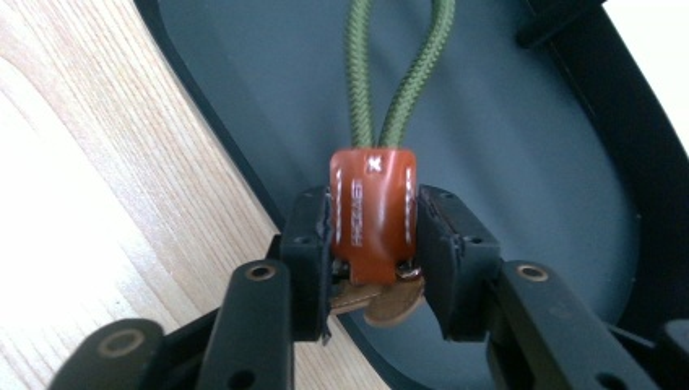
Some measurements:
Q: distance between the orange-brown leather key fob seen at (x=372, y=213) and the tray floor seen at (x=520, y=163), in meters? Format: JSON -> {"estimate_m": 0.106}
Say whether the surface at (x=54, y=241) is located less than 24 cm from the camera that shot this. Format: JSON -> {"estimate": true}
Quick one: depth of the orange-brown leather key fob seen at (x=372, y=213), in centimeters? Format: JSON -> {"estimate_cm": 9.4}
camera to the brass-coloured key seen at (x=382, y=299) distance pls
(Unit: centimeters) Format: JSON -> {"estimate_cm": 9.9}
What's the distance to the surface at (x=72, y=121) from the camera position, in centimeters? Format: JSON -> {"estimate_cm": 14.9}
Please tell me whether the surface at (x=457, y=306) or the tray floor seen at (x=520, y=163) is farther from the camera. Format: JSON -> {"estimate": "tray floor seen at (x=520, y=163)"}
